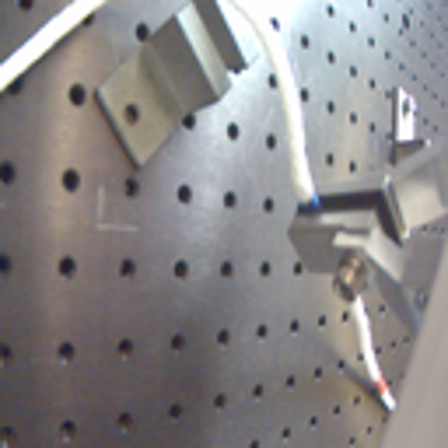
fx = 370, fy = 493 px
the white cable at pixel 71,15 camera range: 117 mm
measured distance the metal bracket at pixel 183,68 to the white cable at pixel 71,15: 45 mm
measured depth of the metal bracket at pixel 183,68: 136 mm
